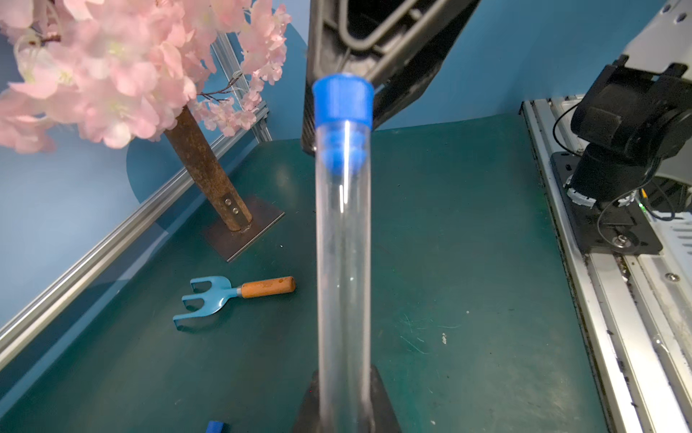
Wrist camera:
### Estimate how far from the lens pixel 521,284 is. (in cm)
28.9cm

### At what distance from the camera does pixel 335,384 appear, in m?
0.062m

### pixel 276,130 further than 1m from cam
no

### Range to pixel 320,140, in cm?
6.1cm

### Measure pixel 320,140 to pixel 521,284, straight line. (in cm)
32.7cm

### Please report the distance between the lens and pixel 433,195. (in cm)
41.8cm

